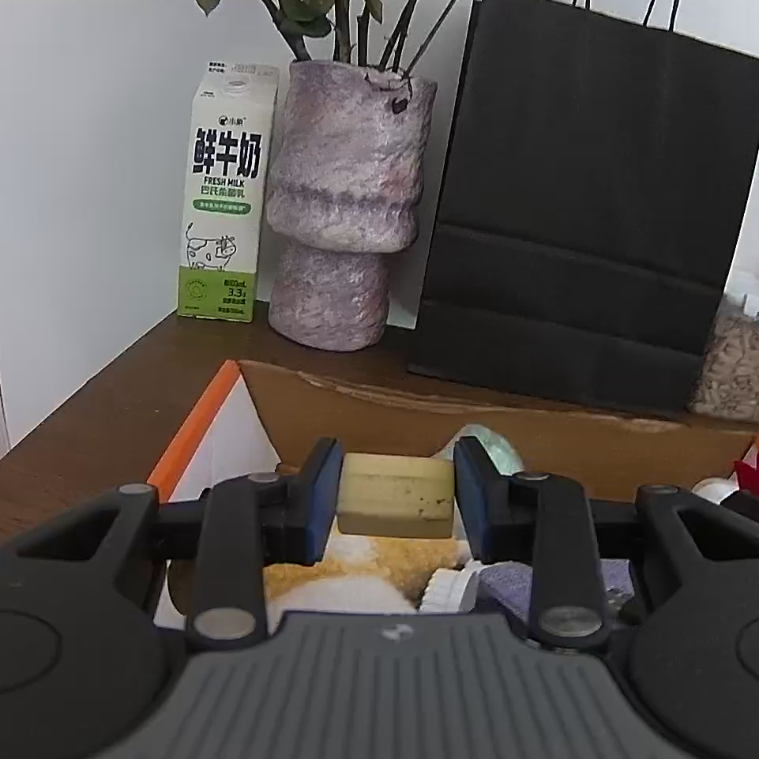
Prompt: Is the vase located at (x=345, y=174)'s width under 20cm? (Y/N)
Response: Y

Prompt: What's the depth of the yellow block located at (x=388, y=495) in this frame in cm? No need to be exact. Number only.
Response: 13

